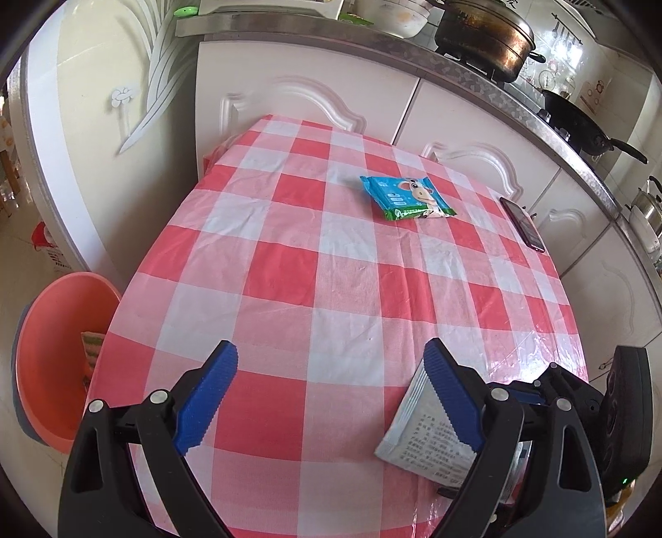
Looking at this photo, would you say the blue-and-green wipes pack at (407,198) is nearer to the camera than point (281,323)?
No.
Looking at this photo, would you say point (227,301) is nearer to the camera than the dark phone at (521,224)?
Yes.
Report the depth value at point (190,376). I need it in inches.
3.1 inches.
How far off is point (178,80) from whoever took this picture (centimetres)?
35.3 centimetres.
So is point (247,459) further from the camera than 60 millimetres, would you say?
Yes.
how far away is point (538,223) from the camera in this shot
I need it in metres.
0.528 metres.
